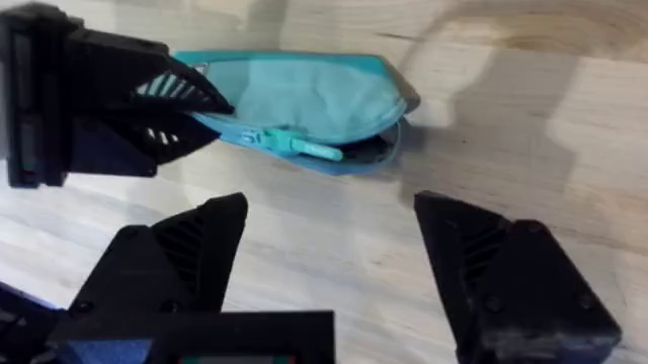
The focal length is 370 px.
farther from lens, the spot at (x=113, y=195) or the spot at (x=339, y=177): The spot at (x=113, y=195).
farther-by the spot at (x=379, y=302) vs the spot at (x=521, y=37): 108 mm.
sensor-to-spot at (x=373, y=291) distance: 377 mm.
the spot at (x=173, y=86) distance to camera: 246 mm.
camera depth of the spot at (x=262, y=266): 415 mm.
d(the spot at (x=379, y=302), the spot at (x=262, y=266)): 134 mm.
